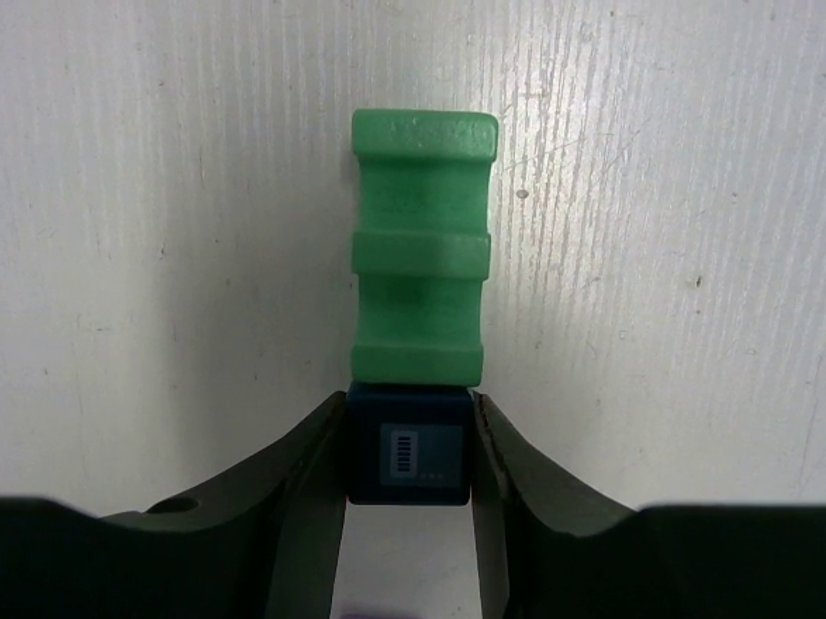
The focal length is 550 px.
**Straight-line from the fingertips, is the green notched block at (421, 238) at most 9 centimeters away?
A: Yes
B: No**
A

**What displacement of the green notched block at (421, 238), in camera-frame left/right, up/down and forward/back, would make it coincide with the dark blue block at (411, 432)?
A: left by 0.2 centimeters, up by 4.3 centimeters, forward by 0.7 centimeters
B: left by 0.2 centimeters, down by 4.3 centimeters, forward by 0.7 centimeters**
B

